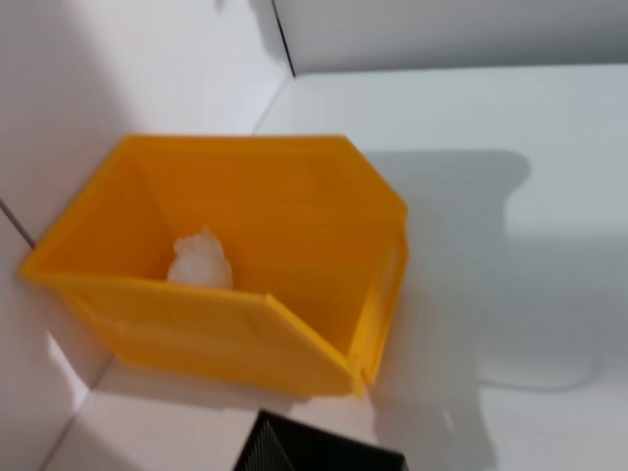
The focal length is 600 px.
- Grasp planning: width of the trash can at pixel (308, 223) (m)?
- Just about 0.241m.
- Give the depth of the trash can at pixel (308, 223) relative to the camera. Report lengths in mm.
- Depth: 451mm.
